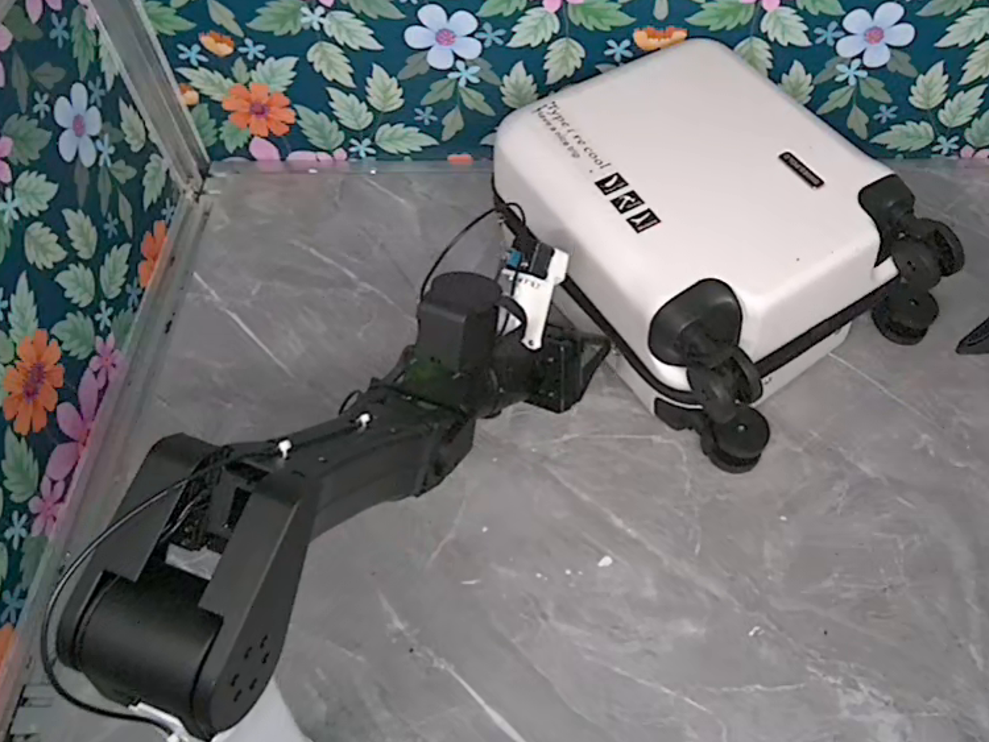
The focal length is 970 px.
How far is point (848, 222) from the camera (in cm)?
89.9
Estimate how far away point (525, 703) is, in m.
0.832
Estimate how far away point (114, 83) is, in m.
1.094
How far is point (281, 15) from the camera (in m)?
1.093
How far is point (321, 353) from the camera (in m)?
1.052
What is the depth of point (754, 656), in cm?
85.5
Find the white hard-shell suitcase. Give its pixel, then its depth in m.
(696, 210), 0.901 m
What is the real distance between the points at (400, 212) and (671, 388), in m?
0.463
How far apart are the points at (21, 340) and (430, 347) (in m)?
0.474
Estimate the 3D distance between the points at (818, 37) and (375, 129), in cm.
55.4
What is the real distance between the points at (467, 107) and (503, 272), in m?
0.428
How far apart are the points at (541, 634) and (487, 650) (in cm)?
5.0
